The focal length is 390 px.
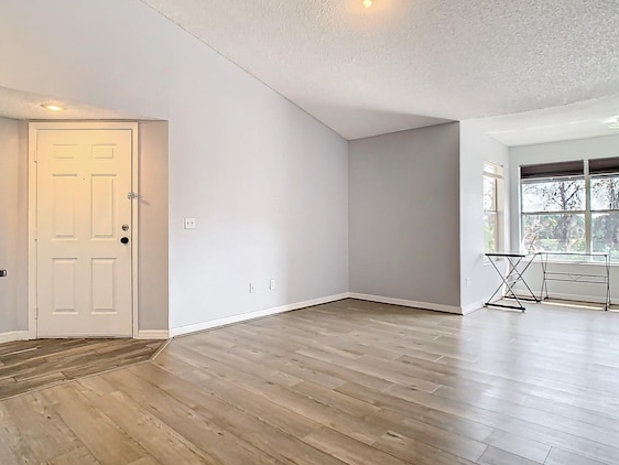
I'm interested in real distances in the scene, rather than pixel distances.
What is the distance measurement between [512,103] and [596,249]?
120 inches

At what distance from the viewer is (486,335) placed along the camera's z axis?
383cm

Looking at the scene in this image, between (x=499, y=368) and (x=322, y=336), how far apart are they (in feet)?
5.19

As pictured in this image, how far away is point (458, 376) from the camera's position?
9.13 feet

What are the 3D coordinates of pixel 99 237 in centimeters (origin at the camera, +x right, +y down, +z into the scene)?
(-208, 5, 382)

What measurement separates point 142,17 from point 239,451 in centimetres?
371

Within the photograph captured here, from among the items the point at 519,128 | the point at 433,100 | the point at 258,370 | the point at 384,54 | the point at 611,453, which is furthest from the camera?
the point at 519,128

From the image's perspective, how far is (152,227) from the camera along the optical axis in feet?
12.5

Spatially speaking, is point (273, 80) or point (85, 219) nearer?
point (85, 219)

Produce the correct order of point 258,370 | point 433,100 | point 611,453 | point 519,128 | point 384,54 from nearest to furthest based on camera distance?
point 611,453
point 258,370
point 384,54
point 433,100
point 519,128

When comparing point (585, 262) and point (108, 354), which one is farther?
point (585, 262)

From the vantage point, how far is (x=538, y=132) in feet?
17.9

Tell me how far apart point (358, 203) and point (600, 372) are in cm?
358

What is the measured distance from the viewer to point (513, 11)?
2.79 m

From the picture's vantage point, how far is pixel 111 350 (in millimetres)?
3398

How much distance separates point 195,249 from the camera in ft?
13.2

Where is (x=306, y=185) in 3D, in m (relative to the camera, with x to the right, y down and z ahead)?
(-0.04, -0.64, 5.28)

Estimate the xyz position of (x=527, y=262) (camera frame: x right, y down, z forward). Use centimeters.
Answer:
(349, 48, 622)

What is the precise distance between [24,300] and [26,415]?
6.31 feet

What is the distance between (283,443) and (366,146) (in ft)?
14.9

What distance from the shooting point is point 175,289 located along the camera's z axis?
3.86 metres

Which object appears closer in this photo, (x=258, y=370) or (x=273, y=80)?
(x=258, y=370)

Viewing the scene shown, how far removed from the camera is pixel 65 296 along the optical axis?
3788 millimetres
